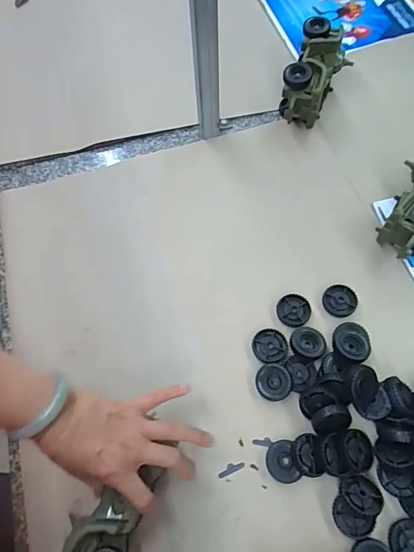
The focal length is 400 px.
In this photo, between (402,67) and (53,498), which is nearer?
(53,498)

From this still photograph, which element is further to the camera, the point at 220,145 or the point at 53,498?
the point at 220,145

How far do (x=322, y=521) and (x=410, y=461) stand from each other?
11.5 cm

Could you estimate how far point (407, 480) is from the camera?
433 mm

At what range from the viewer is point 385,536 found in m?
0.426

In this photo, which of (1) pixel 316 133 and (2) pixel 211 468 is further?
(1) pixel 316 133

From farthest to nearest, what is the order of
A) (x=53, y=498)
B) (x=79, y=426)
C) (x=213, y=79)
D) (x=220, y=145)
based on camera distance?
(x=220, y=145), (x=213, y=79), (x=53, y=498), (x=79, y=426)

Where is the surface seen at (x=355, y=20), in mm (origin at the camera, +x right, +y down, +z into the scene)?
(296, -512, 800)

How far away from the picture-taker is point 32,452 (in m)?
0.501

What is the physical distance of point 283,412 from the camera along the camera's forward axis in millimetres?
480

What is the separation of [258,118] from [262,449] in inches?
20.78

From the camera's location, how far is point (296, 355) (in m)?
0.505

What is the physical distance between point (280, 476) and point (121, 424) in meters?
0.196

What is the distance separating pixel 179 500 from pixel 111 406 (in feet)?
0.476

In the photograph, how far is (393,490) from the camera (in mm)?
434

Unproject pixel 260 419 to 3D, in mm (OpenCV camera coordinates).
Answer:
(64, 172, 481)

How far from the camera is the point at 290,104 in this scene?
0.640 metres

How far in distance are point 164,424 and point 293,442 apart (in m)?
0.162

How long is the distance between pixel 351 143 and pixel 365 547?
1.914ft

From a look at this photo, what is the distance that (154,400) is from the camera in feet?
1.366

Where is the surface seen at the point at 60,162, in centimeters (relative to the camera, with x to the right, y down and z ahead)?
(-24.8, -19.1, 67.6)

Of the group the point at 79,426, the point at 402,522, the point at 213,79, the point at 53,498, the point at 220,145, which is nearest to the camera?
the point at 79,426

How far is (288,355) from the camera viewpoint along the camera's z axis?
0.506 meters
